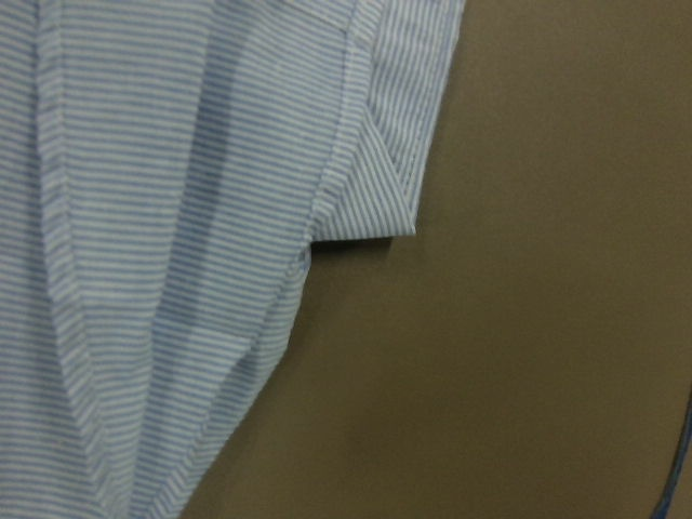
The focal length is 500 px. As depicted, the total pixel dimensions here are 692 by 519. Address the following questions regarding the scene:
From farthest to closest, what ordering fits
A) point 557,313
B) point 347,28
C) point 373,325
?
1. point 557,313
2. point 373,325
3. point 347,28

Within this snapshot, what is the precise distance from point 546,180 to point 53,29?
6.96 inches

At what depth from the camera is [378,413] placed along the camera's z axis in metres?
0.187

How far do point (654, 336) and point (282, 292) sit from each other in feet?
0.567

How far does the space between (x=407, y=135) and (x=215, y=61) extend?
0.068m

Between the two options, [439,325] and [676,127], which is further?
[676,127]

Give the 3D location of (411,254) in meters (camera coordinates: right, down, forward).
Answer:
(0.024, -0.001, 0.187)

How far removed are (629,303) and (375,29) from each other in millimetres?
159

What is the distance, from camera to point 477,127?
7.54 inches

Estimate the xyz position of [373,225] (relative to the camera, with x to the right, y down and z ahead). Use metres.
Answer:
(0.009, -0.011, 0.171)

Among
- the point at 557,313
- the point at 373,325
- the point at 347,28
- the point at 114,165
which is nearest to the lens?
the point at 114,165

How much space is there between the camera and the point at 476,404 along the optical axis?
0.200 meters

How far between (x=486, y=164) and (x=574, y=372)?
0.319ft

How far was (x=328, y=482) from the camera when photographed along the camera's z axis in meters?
0.183

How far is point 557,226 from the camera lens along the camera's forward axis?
205 millimetres

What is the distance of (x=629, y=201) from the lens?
0.216 meters

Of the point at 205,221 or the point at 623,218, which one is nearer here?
the point at 205,221

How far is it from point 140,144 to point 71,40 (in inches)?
1.28

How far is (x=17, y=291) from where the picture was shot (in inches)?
5.71

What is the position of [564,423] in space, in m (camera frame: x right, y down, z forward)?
(0.093, 0.071, 0.213)

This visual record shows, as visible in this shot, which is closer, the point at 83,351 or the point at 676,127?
the point at 83,351

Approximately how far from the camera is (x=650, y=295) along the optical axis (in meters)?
0.223

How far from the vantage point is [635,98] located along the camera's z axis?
0.700 feet
